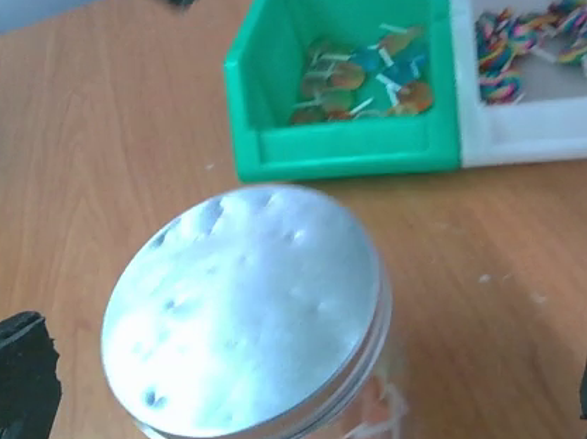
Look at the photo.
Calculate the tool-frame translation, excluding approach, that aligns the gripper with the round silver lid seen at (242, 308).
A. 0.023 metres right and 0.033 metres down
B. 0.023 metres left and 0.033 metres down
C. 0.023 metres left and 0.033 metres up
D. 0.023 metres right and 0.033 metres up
B. 0.023 metres left and 0.033 metres down
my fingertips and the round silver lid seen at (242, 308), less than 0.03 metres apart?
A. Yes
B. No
B. No
